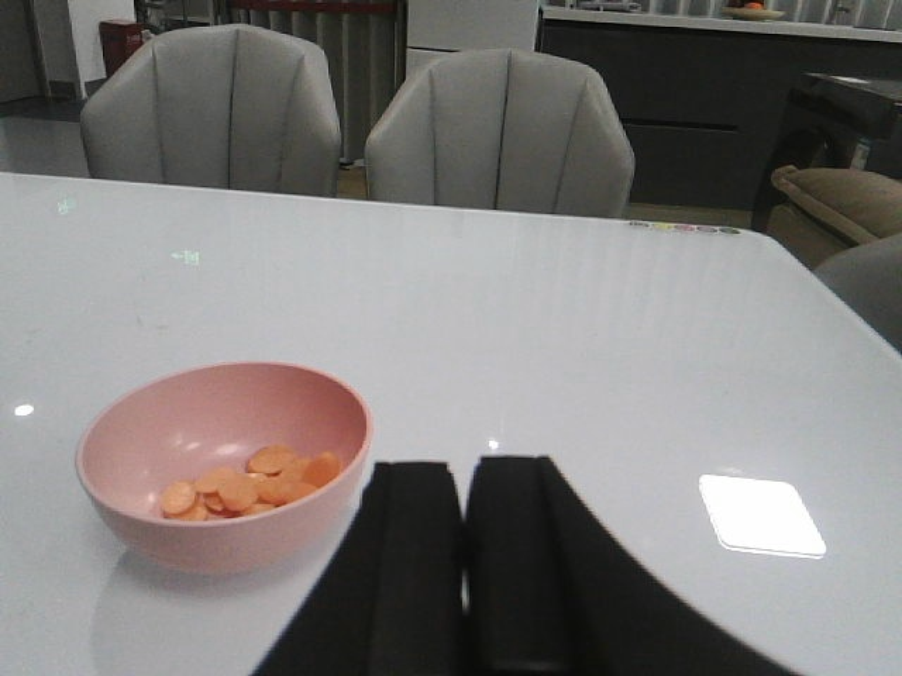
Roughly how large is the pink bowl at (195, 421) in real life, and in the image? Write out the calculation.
Real size ≈ 12.0 cm
Edges: (76, 467), (361, 467)
Size in pixels = 361 - 76 = 285 px
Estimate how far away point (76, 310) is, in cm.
57.3
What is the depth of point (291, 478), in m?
0.368
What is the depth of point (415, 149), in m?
1.270
